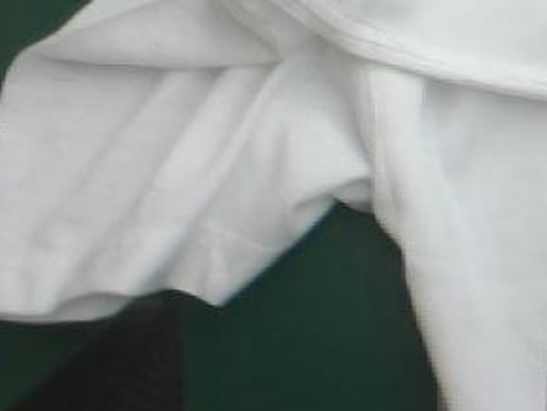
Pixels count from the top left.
Operator: Let me know the depth of the spot at [351, 218]. (in cm) Number only.
Robot: 31.6
Operator: Estimate the distance that separates the spot at [320, 89] and the spot at [494, 59]. (in cm) Number only.
Robot: 6.0
Operator: Depth to the spot at [388, 178], please. (in cm) Number only.
Robot: 31.6
Operator: Depth to the spot at [290, 273], please. (in cm) Number only.
Robot: 31.6
Operator: What is the distance between the spot at [388, 178] and the spot at [449, 252], measured point to point (cm)? Number only.
Robot: 3.2
Operator: Where along the depth axis is the spot at [82, 334], counting from the camera (cm)? Number only.
Robot: 32.6
Operator: does the spot at [320, 89] exceed 15 cm in distance from the camera
Write 1 for yes and 0 for no.
Robot: 1
Operator: I need the actual distance from the spot at [351, 218] to the spot at [82, 334], not the on-screen one. (in cm) Number only.
Robot: 9.7
